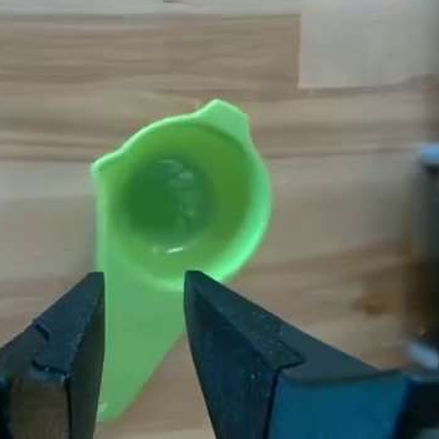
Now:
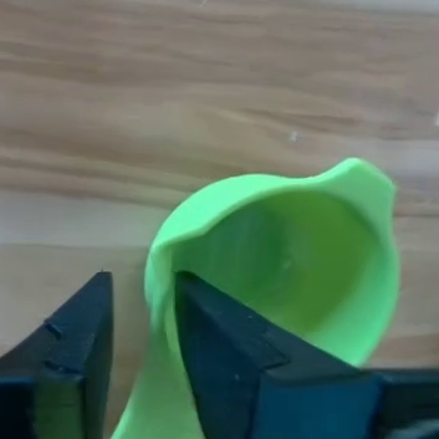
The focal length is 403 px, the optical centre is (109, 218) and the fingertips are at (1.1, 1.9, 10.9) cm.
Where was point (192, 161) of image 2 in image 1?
[129, 128]
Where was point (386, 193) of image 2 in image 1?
[242, 121]
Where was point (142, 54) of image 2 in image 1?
[86, 61]
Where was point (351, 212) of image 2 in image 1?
[223, 137]
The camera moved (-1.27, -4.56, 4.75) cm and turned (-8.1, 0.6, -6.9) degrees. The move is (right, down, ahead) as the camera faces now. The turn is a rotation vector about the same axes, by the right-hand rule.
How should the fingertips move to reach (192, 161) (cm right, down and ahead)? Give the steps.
Match in image 1: (129, 128)
Lens distortion: small
Without the rotation = (129, 128) rotated by (8.1, -0.6, 6.9) degrees = (140, 69)
Disparity in y = 69 - 161 = -92 px
Pixels from centre = 69 - 218 = -149 px
Depth = (focal length · move down - pixels from centre · move ahead) / disparity = (403 · (-4.56) - (-149) · 4.75) / (-92) = (-1837.68 - (-707.75)) / (-92) = -1129.93 / (-92) = 12.3 cm
Right of the camera = (x - centre x) · depth / focal length = (192 - 109) · 12.3 / 403 = 2.5 cm
Down from the camera = (y - centre y) · depth / focal length = (161 - 218) · 12.3 / 403 = -1.7 cm
From the fingertips = (right, down, depth) - fingertips = (2.5, -1.7, 12.3) - (1.1, 1.9, 10.9) = (1.4, -3.6, 1.4) cm
Would closing now pinch that exact spot? no
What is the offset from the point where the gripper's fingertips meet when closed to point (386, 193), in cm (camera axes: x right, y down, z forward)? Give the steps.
Match in image 1: (242, 121)
Lens distortion: small
Without the rotation = (242, 121) rotated by (8.1, -0.6, 6.9) degrees = (258, 76)
Disparity in x = 258 - 386 = -128 px
Pixels from centre = 258 - 109 = 149 px
Depth = (focal length · move right - pixels from centre · move ahead) / disparity = (403 · (-1.27) - 149 · 4.75) / (-128) = (-511.81 - 707.75) / (-128) = -1219.56 / (-128) = 9.5 cm
Right of the camera = (x - centre x) · depth / focal length = (386 - 109) · 9.5 / 403 = 6.5 cm
Down from the camera = (y - centre y) · depth / focal length = (193 - 218) · 9.5 / 403 = -0.6 cm
From the fingertips = (right, down, depth) - fingertips = (6.5, -0.6, 9.5) - (1.1, 1.9, 10.9) = (5.4, -2.5, -1.4) cm
Would closing now pinch that exact spot? no
